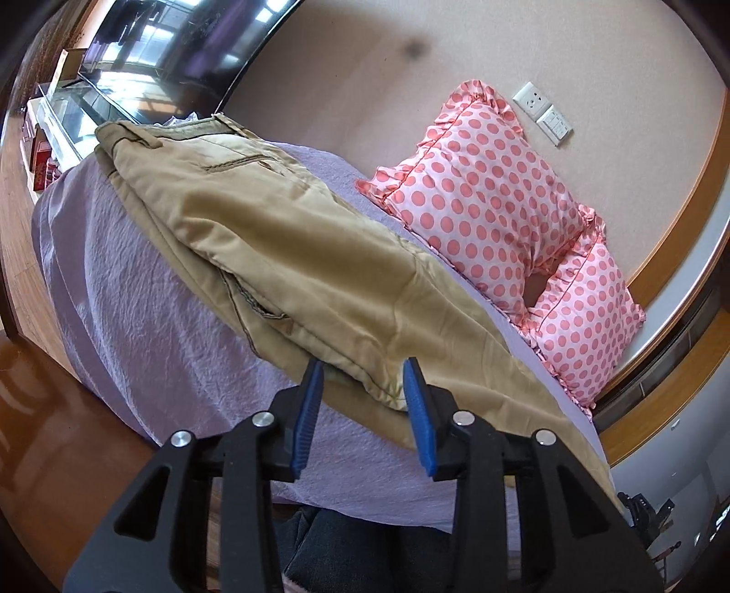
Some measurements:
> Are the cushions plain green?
No, they are pink with polka dots.
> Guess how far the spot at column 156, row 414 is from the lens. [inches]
7.2
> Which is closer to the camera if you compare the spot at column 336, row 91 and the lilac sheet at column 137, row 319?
lilac sheet at column 137, row 319
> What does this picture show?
A gripper with two blue-tipped fingers is in front of a pair of tan pants laid out on a purple-covered surface, with pink polka-dot cushions behind.
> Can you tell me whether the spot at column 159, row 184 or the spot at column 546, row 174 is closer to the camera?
spot at column 159, row 184
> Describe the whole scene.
A pair of tan pants lies across a surface covered with a light purple cloth, and pink polka-dot cushions with ruffled edges lean against the wall behind it. A dark, glossy screen stands at the upper left, and white electrical fittings are mounted on the wall. A black gripper with blue fingertips reaches in from the bottom, above a shiny brown floor.
